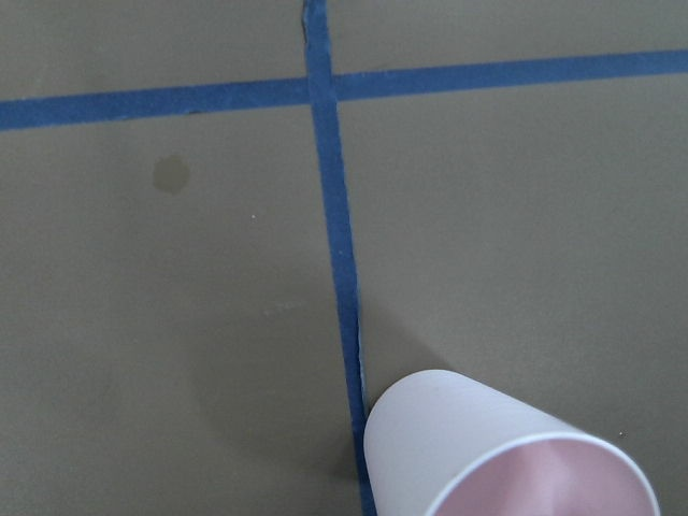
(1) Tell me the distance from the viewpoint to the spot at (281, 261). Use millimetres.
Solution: 195
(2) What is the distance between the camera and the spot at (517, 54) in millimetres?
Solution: 205
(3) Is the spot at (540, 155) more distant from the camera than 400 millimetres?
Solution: No
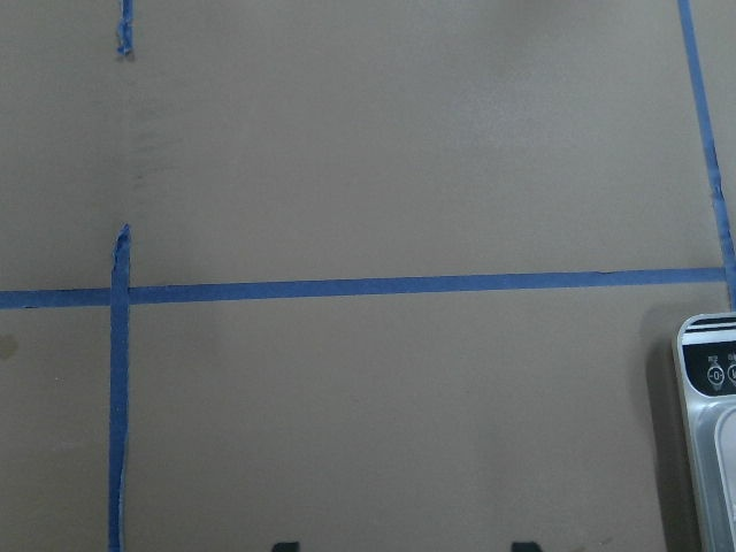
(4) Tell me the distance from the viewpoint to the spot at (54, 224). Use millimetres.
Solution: 308
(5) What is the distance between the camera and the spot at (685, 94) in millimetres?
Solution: 389
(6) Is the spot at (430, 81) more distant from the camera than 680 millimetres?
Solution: No
